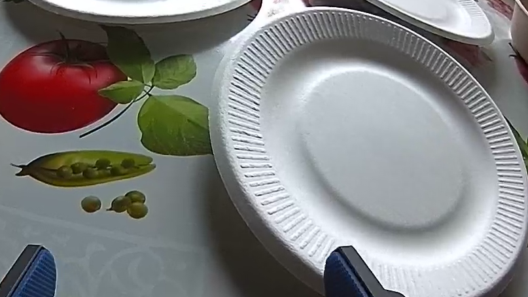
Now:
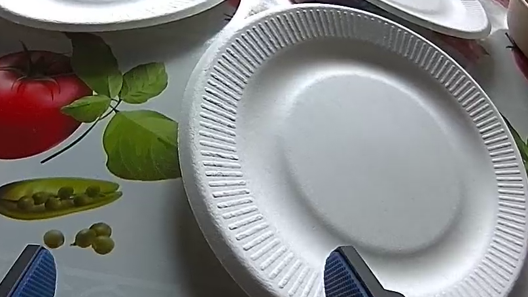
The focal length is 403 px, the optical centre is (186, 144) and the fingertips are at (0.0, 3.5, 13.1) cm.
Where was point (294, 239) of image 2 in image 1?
[313, 209]
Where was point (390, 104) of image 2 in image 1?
[399, 100]
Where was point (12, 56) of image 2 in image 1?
[50, 43]
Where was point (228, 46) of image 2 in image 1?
[252, 41]
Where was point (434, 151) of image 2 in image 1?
[440, 143]
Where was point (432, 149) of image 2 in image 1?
[437, 141]
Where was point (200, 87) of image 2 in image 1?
[227, 77]
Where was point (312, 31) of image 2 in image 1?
[328, 31]
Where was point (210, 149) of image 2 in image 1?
[237, 128]
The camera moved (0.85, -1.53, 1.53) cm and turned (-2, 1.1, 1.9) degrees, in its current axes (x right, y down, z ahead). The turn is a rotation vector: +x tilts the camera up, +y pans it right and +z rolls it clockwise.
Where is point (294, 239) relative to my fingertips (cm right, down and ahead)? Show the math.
Same point in image 1: (313, 209)
Lens distortion: small
With the camera's turn undone = (313, 209) rotated by (2, -1.1, -1.9) degrees = (306, 190)
Shift in y = 190 - 239 = -49 px
Pixels from centre = 190 - 144 = 46 px
Depth = (focal length × move down - pixels from centre × move ahead) / shift = (403 × (-1.53) - 46 × 1.53) / (-49) = (-616.59 - 70.38) / (-49) = -686.97 / (-49) = 14.0 cm
Right of the camera ≈ 3.9 cm
Down from the camera ≈ 3.4 cm
Offset = (right, down, depth) - fingertips = (3.9, 3.4, 14.0) - (0.0, 3.5, 13.1) = (3.9, -0.1, 0.9) cm
Between the fingers? maybe
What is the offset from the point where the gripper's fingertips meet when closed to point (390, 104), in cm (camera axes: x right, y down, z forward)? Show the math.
Same point in image 1: (399, 100)
Lens distortion: too large to triangulate
Depth by eye ≈ 18.1 cm
Right of the camera ≈ 10.1 cm
Down from the camera ≈ -2.0 cm
Offset = (right, down, depth) - fingertips = (10.1, -2.0, 18.1) - (0.0, 3.5, 13.1) = (10.1, -5.5, 5.0) cm
Between the fingers? no
